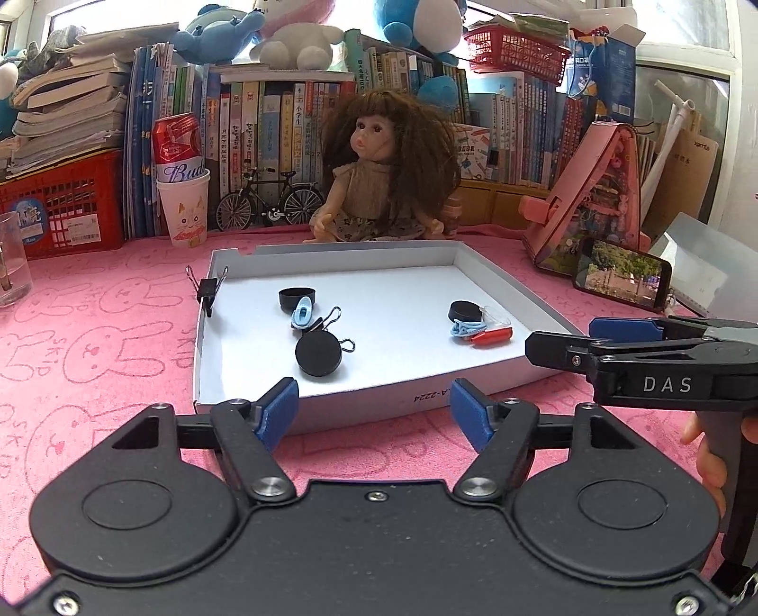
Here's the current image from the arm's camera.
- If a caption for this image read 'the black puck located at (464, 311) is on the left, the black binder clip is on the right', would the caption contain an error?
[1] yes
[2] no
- [1] yes
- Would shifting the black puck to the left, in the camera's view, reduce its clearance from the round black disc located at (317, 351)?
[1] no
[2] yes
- [2] yes
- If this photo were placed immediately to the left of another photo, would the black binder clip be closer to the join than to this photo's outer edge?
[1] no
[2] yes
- [1] no
